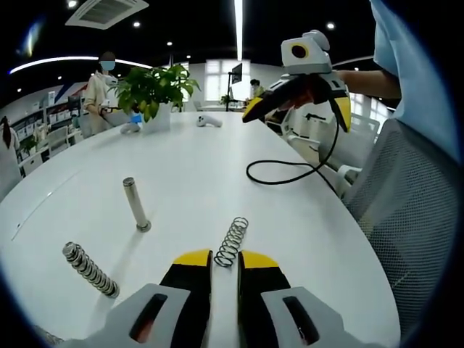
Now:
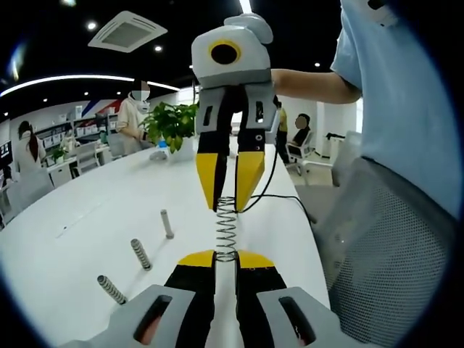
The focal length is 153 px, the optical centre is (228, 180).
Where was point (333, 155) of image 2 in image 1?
[312, 135]
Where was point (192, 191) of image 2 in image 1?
[173, 159]
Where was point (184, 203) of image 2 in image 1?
[163, 174]
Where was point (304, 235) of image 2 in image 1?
[338, 210]
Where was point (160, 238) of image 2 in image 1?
[130, 231]
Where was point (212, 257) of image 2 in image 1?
on the gripper
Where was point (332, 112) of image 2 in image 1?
hidden
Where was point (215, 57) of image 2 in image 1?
moved
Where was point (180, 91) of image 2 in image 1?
hidden
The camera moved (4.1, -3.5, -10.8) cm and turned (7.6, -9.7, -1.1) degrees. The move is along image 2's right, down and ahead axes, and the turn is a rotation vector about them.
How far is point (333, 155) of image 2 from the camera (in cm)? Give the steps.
Same point in image 1: (312, 135)
Lens distortion: too large to triangulate
Estimated depth ≈ 302.2 cm
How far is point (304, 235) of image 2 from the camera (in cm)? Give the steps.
Same point in image 1: (338, 210)
Lens distortion: too large to triangulate
Estimated depth ≈ 24.6 cm
